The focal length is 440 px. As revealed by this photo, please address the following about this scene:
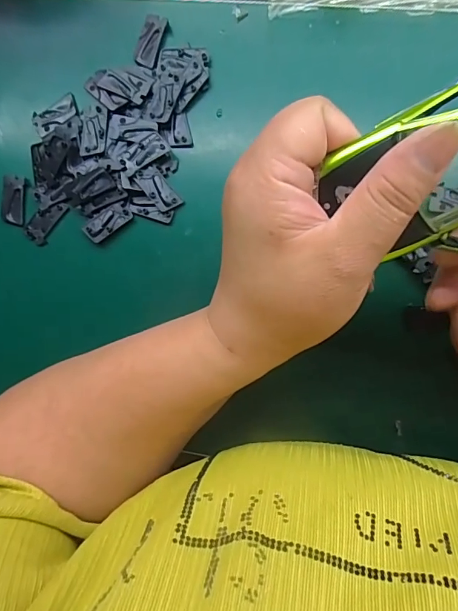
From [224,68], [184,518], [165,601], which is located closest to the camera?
[165,601]

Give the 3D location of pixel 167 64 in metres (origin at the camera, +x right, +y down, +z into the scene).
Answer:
(-0.041, -0.159, 0.289)

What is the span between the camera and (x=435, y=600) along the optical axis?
156 mm

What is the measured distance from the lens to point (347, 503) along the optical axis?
187 mm

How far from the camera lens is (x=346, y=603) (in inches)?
6.26

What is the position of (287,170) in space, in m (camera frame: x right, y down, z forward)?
(0.023, -0.052, 0.169)

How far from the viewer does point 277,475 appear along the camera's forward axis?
0.651 ft

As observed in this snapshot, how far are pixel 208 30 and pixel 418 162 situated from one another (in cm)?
20.7

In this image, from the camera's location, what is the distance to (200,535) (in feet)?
0.578

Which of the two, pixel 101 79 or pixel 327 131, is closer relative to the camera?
pixel 327 131

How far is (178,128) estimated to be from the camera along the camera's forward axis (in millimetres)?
292

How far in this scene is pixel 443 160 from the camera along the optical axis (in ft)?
0.508

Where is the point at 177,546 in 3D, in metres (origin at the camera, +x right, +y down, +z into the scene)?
(-0.020, 0.094, 0.171)

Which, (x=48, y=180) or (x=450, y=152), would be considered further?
(x=48, y=180)

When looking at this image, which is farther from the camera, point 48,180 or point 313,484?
point 48,180

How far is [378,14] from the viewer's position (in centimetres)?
27.5

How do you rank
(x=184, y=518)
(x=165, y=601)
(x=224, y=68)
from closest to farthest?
(x=165, y=601) → (x=184, y=518) → (x=224, y=68)

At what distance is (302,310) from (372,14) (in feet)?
0.719

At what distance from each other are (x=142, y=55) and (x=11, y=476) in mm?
272

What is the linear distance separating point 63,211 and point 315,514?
24.8cm

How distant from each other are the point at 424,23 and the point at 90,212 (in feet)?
0.798

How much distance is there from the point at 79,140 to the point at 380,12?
211mm

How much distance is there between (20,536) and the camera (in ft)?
0.658
